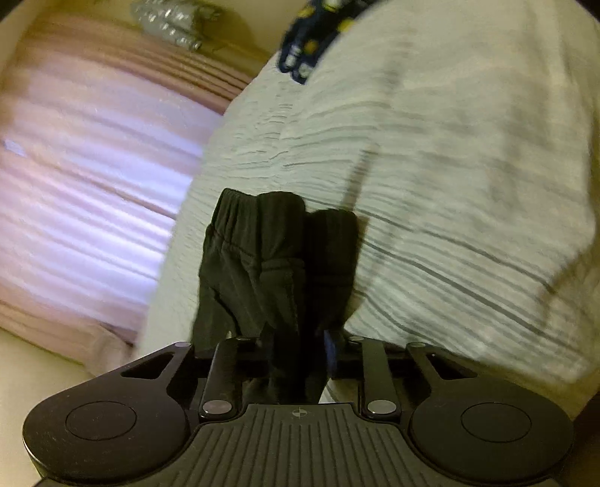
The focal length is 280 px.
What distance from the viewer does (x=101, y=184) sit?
1559 mm

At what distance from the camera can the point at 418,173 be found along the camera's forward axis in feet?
0.570

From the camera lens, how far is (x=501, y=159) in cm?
12.6

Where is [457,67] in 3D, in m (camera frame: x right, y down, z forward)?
(0.126, -0.156, 0.160)

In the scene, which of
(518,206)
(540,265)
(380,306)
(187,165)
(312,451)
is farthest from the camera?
(187,165)

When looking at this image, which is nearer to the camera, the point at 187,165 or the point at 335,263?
the point at 335,263

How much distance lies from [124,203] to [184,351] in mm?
2066

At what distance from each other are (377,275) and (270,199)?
8.4 centimetres

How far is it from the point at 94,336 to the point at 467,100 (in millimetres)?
2521

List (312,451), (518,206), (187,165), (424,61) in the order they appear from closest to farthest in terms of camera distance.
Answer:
(312,451) → (518,206) → (424,61) → (187,165)

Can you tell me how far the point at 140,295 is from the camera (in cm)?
188.2

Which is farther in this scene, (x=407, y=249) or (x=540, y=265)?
(x=407, y=249)

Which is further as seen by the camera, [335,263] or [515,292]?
[335,263]

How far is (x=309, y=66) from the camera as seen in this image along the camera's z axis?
1.267 feet

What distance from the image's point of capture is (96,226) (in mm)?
1615

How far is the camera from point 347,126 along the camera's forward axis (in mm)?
271

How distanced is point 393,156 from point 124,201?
2.027 meters

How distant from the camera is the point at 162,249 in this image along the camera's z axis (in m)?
1.896

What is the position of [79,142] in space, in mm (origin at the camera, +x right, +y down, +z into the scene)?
(-1593, -843, 1386)

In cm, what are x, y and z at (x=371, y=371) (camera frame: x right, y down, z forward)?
(2.0, 3.2, 7.4)

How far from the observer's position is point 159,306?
1.147 m

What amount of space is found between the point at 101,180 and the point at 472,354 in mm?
2177

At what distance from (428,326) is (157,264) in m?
2.111
